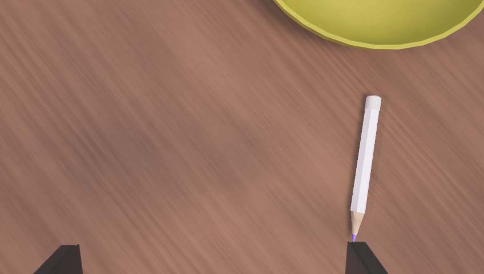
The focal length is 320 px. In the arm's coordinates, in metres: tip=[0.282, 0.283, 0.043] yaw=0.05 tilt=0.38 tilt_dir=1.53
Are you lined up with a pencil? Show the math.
Pencil: pixel (364, 162)
Spot straight below the gripper: (219, 231)
Offset right in the image: about 0.106 m
Offset up in the image: about 0.049 m
Image right, in the arm's axes = (cos(yaw), sin(yaw)) = (cos(0.05), sin(0.05)) = (0.999, 0.050)
Image up, in the arm's axes = (-sin(yaw), cos(yaw)) = (-0.050, 0.999)
Move = offset right * image right + offset up * image up = 0.106 * (0.999, 0.050) + 0.049 * (-0.050, 0.999) = (0.103, 0.054) m
New position = tip + move = (0.282, 0.283) + (0.103, 0.054) = (0.385, 0.337) m
Distance to move = sqrt(0.103^2 + 0.054^2) = 0.116 m
Lined up (within 0.02 m)? 0.116 >= 0.02, so no
